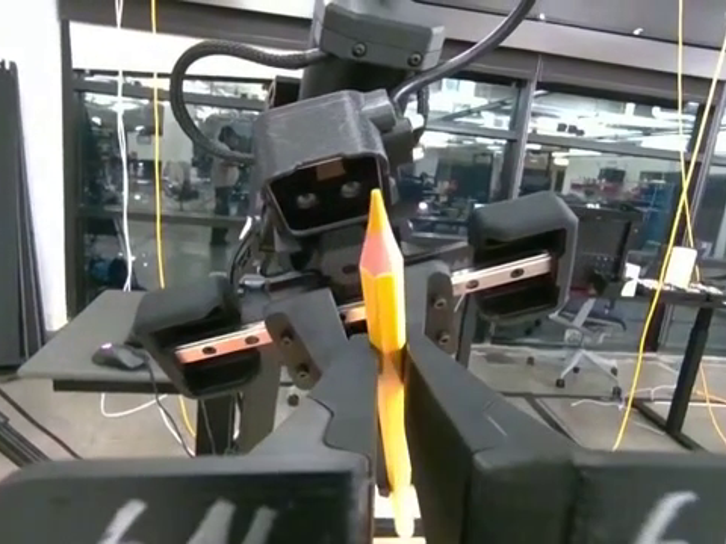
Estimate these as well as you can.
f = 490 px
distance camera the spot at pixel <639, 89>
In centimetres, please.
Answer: 374.3 cm.
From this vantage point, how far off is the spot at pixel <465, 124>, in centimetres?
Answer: Maybe 365.4 cm.
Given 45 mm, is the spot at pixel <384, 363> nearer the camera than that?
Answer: no
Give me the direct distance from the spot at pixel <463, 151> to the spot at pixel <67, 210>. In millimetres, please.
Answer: 2935 mm
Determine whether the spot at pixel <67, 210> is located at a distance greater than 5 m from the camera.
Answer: no
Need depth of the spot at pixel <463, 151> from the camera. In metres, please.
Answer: Approximately 3.697 m.
